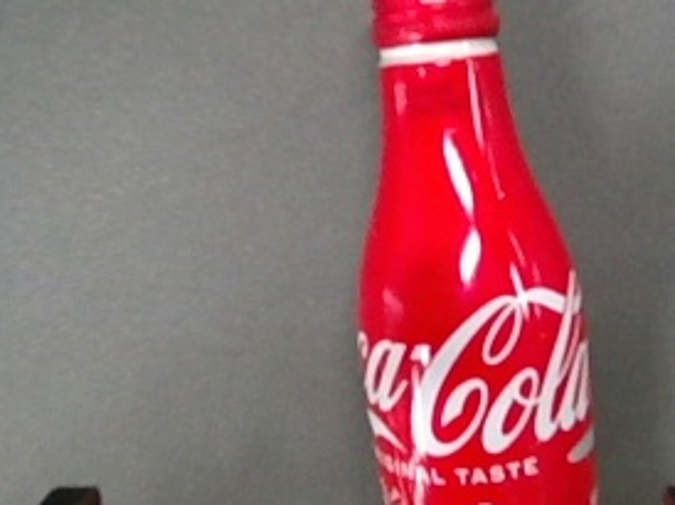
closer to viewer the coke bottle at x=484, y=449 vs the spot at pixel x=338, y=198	The coke bottle at x=484, y=449
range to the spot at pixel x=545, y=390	18.9 centimetres
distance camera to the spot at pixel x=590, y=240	23.4 centimetres
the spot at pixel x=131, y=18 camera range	24.3 centimetres
